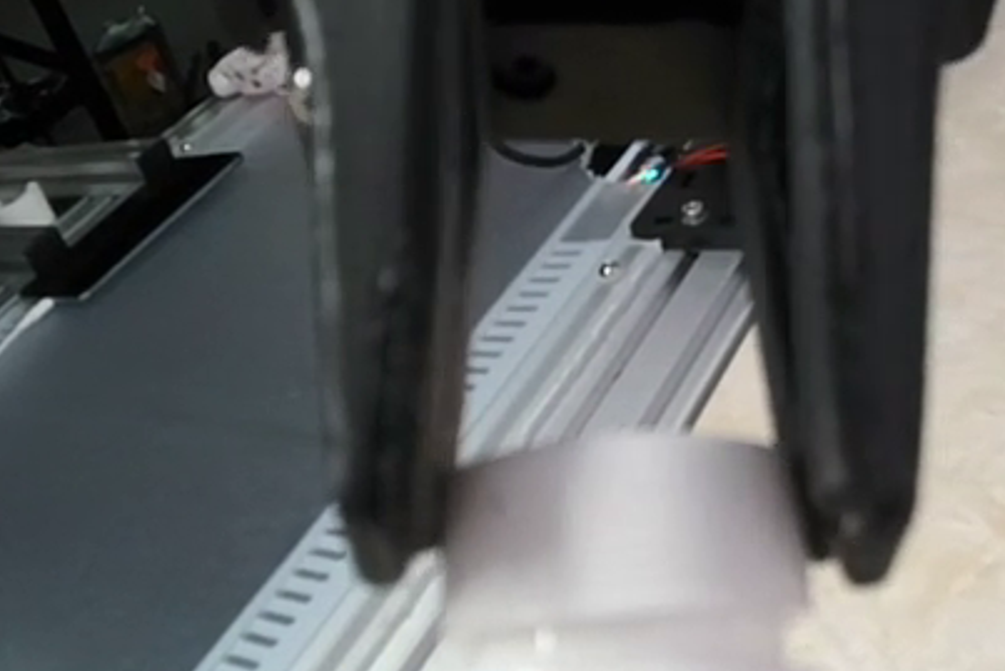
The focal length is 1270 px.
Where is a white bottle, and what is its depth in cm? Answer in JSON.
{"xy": [629, 589], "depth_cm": 8.1}
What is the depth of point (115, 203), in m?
0.837
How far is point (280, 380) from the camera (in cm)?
58.7
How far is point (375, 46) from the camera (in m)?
0.090
